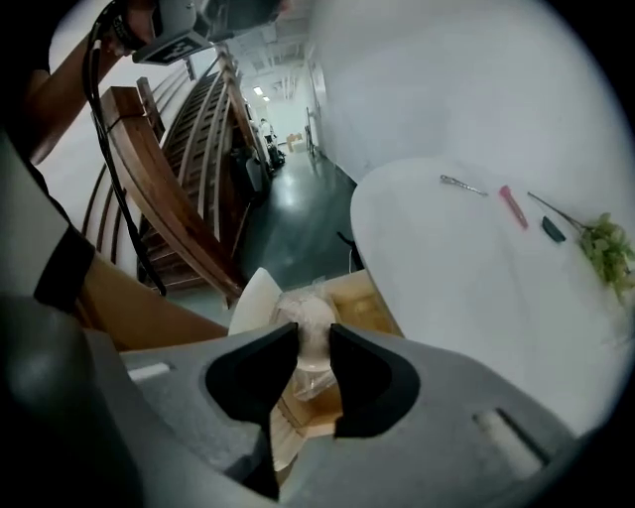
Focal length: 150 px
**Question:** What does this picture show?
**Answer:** A gripper with black fingers is over an open box holding a plastic-wrapped item, beside a white table with a few small objects and a plant sprig, with a staircase and hallway behind.

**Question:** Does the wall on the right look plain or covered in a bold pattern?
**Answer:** Plain

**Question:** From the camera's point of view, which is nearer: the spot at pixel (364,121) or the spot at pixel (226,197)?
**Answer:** the spot at pixel (364,121)

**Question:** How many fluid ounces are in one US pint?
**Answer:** 16 fluid ounces

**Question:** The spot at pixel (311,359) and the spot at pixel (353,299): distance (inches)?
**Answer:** 10.5 inches

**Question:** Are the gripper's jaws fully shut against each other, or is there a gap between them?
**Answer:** There is a gap

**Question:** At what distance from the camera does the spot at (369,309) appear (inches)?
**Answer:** 13.6 inches

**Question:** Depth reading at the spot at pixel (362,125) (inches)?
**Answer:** 44.8 inches

